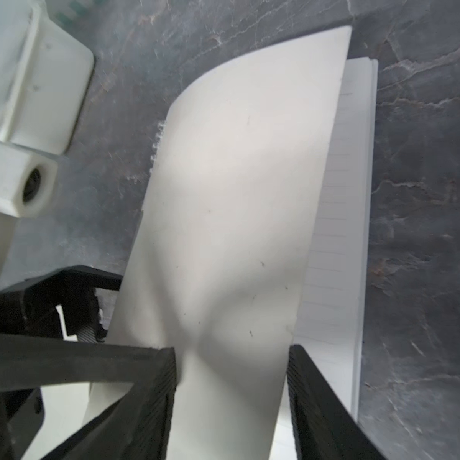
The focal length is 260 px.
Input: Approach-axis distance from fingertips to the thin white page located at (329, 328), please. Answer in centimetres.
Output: Projected onto the approach axis, the distance from the fingertips to the thin white page located at (329, 328) comes to 3.7 centimetres.
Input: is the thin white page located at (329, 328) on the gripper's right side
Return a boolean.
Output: true
